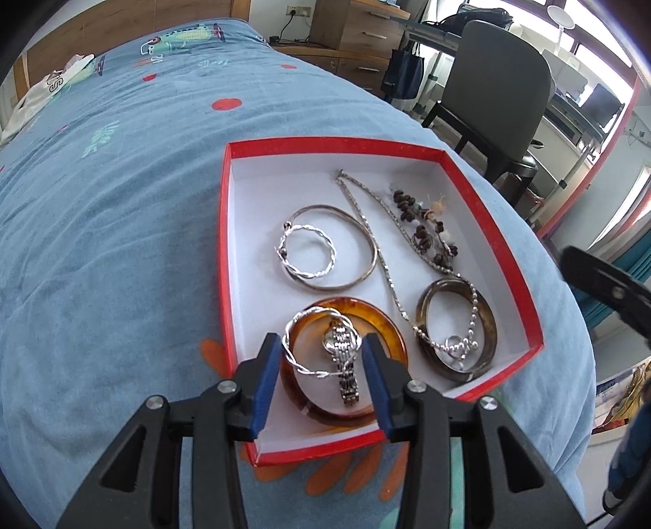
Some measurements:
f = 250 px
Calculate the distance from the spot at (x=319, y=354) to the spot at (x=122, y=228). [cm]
17.6 cm
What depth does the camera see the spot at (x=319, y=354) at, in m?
0.134 m
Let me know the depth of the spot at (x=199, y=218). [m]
0.167 m
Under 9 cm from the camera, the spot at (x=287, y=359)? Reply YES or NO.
NO
